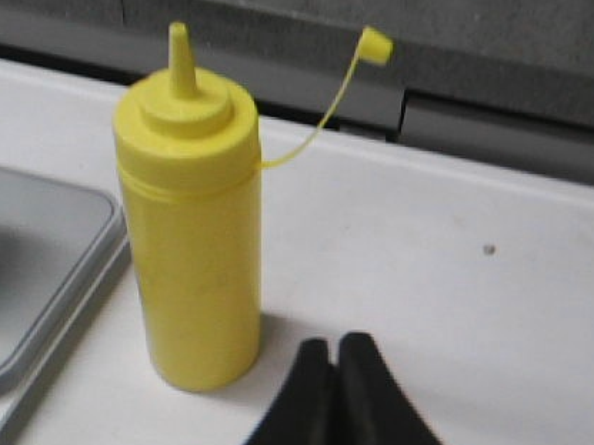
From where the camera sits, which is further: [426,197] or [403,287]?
[426,197]

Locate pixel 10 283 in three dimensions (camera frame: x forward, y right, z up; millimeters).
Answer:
(395, -155, -33)

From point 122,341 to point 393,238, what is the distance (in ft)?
0.622

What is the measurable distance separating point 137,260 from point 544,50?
326 millimetres

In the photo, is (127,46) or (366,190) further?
(127,46)

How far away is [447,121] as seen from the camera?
543 millimetres

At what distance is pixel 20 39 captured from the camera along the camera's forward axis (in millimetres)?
609

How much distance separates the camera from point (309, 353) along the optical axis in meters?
0.107

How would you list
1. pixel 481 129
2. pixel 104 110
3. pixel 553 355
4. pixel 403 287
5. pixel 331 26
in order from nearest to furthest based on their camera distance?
pixel 553 355 < pixel 403 287 < pixel 331 26 < pixel 481 129 < pixel 104 110

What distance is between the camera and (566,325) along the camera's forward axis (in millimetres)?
434

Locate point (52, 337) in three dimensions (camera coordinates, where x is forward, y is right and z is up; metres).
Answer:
(0.387, -0.130, -0.061)

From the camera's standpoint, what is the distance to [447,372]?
1.339 feet

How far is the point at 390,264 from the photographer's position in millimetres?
466

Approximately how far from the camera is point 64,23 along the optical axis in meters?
0.580

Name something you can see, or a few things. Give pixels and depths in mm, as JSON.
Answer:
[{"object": "bottle", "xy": [190, 237], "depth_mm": 315}]

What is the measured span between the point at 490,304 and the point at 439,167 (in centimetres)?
13.6

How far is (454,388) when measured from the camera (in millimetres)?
400

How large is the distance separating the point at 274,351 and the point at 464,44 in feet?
0.825
